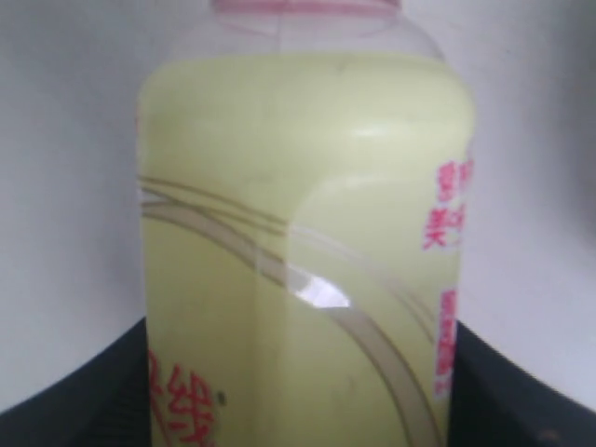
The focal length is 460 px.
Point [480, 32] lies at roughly 163 millimetres from the camera.
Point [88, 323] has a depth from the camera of 209 millimetres.
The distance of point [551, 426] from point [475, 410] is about 16 millimetres.
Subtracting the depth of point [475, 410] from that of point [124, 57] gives 100 millimetres.
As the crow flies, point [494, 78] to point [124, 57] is 139 millimetres.
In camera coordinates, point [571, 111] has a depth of 166 millimetres.
